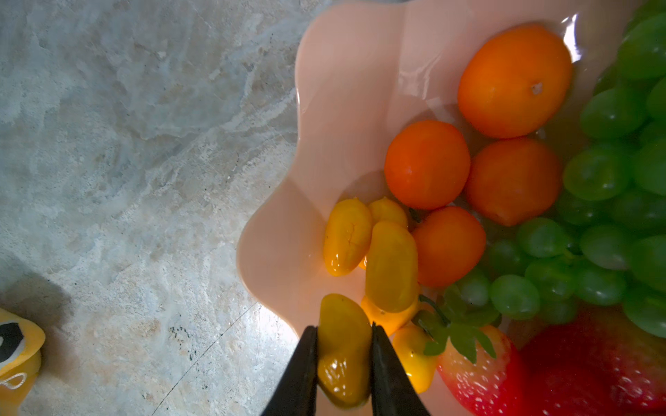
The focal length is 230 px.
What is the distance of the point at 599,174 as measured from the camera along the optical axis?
87mm

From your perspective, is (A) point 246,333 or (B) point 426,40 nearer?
(B) point 426,40

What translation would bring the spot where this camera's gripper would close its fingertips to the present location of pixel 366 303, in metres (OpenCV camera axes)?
(0.014, 0.000, 0.034)

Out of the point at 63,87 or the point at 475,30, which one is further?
the point at 63,87

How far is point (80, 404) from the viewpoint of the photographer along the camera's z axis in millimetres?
229

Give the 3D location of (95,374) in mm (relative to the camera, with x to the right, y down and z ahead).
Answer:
(-235, 151, 223)

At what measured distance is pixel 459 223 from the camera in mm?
113

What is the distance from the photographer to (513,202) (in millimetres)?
110

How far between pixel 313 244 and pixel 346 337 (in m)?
0.055

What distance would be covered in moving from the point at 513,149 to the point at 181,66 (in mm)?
239

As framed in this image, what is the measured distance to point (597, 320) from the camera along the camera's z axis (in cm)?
10.4

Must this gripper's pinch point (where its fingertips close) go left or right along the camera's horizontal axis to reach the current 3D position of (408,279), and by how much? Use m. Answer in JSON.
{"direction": "right", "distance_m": 0.030}

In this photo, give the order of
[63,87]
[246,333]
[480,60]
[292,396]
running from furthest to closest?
1. [63,87]
2. [246,333]
3. [480,60]
4. [292,396]

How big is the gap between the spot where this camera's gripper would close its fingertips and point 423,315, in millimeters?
50

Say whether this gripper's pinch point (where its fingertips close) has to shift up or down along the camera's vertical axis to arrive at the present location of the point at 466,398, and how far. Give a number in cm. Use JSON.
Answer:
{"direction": "down", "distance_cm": 3.3}

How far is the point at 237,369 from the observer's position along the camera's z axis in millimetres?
189

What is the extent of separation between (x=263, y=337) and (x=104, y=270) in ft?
0.546

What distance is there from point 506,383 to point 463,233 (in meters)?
0.060

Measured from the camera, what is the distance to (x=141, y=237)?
0.205m

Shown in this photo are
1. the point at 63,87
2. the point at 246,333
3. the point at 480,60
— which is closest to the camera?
the point at 480,60

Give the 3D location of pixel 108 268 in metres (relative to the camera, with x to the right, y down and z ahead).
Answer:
(-0.215, 0.054, 0.214)

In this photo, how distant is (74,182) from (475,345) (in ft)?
1.113

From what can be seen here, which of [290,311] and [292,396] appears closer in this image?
[292,396]

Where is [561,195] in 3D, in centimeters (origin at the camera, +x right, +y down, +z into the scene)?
(10.2, -0.4, 10.9)

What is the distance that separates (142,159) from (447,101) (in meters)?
0.241

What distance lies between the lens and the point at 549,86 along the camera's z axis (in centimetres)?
9.5

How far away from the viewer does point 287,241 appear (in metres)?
0.117
